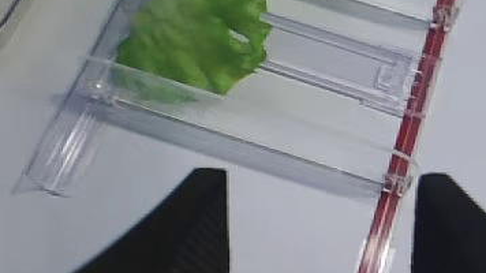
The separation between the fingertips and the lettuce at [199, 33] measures 223 mm.
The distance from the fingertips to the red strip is 253 mm.
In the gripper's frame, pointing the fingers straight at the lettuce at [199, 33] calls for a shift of 63 mm to the left and 38 mm down.
